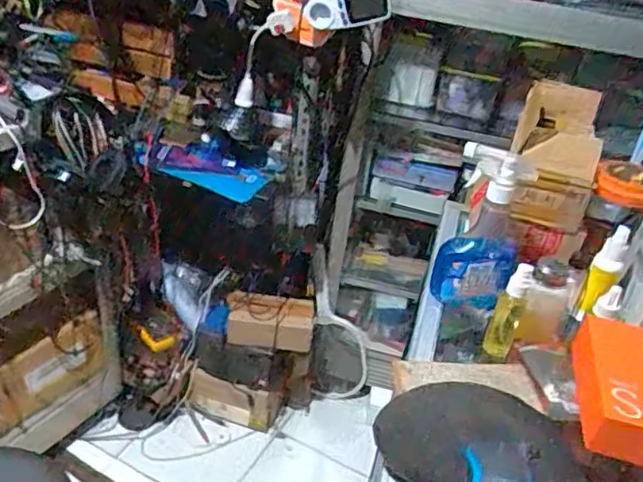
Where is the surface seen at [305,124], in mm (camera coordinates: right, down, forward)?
(-37, -267, 1444)

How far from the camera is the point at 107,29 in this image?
143.2 centimetres

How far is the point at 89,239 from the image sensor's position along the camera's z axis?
139.7 centimetres

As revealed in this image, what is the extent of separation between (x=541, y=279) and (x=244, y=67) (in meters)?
0.89

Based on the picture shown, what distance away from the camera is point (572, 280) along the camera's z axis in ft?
2.62

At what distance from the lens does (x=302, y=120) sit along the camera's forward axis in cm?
143.9

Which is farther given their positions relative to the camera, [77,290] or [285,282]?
[285,282]

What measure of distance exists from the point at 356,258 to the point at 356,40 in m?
0.68

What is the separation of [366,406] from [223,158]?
2.768ft

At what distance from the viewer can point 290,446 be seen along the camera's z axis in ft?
5.57

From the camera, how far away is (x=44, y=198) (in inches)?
49.52

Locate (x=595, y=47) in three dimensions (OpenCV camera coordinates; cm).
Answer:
(58.7, -41.3, 135.6)

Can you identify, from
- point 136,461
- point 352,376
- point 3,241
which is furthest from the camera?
point 352,376

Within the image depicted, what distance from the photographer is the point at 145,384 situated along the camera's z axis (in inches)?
67.75

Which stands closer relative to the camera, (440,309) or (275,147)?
(440,309)

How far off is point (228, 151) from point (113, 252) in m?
0.35

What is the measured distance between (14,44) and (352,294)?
1.04 m

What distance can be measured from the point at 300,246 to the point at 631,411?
1.03 m

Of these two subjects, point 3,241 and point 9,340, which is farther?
point 9,340

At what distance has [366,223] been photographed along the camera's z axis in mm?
1738

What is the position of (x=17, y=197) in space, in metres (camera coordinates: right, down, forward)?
(-0.591, -0.086, 1.233)

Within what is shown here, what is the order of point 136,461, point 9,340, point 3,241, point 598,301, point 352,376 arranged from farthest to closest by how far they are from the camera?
1. point 352,376
2. point 136,461
3. point 9,340
4. point 3,241
5. point 598,301

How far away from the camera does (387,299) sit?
1.84 m
